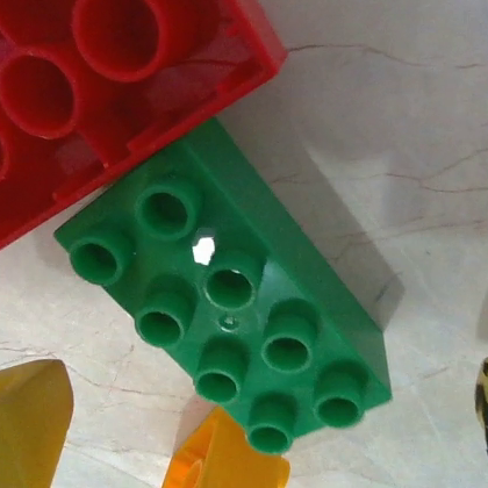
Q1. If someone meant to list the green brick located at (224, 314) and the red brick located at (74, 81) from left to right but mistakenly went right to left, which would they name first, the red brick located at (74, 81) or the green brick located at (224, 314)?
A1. The green brick

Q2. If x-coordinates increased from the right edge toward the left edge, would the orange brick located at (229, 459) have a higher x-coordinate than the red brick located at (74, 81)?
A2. No

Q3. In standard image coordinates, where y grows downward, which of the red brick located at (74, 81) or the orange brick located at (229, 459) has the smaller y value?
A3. The red brick

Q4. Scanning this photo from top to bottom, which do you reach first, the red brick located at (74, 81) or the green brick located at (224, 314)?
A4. The red brick

